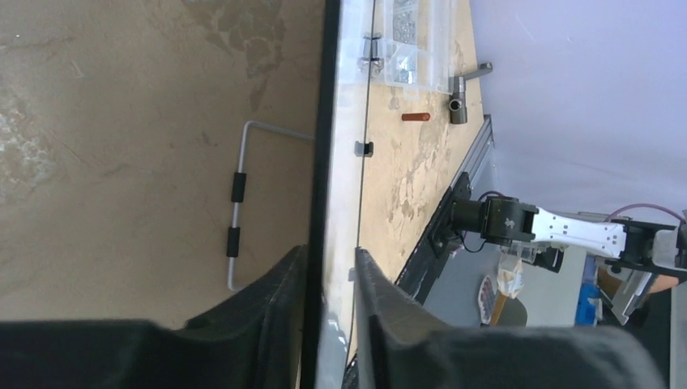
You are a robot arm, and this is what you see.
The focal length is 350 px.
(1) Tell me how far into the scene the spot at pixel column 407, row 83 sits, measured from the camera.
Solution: Roughly 46.9 centimetres.
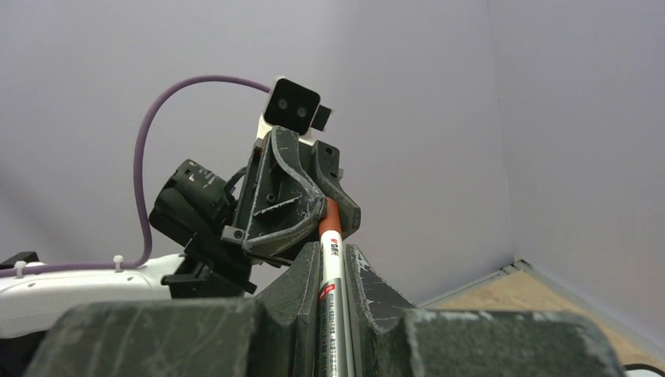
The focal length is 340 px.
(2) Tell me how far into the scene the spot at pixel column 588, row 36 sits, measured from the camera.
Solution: Roughly 49.7 centimetres.
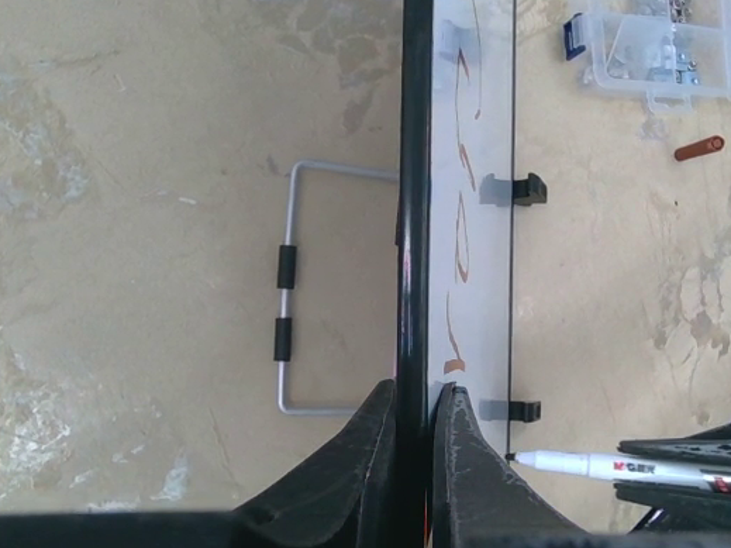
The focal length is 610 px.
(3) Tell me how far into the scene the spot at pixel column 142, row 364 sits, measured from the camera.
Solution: Roughly 35.5 centimetres.
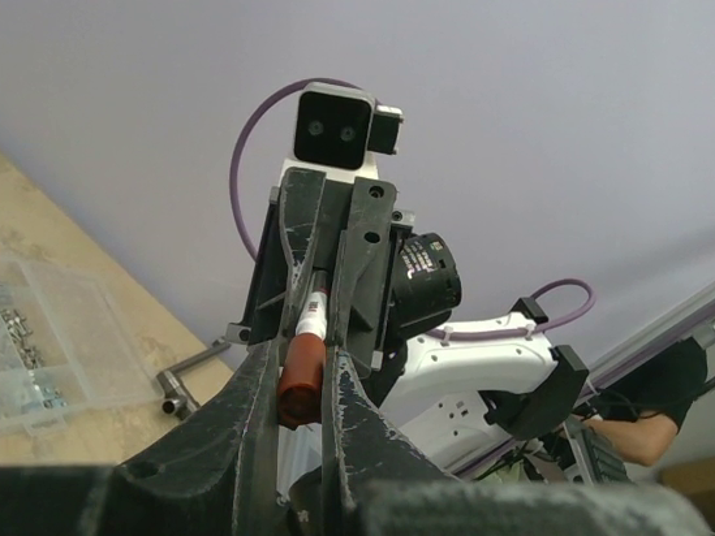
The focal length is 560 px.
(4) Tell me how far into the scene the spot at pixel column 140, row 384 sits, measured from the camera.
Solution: Roughly 70.8 centimetres.
